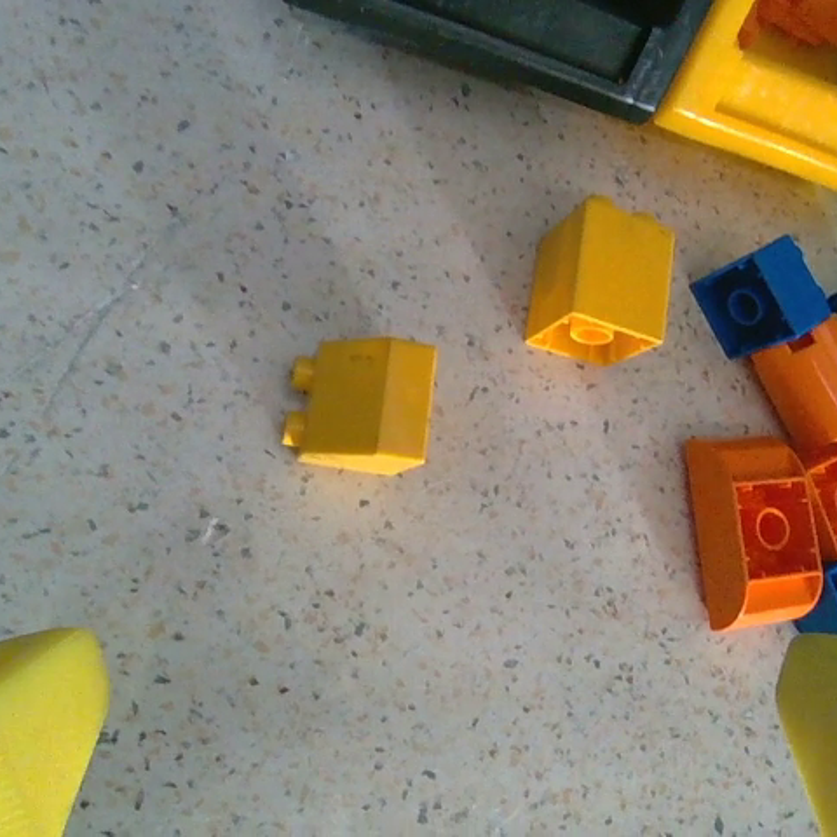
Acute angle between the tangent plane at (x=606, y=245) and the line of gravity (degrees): 90°
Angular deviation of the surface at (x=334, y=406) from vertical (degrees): 43°
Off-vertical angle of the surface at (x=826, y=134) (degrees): 47°
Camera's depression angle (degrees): 70°
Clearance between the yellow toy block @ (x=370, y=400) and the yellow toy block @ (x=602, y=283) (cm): 4.3 cm
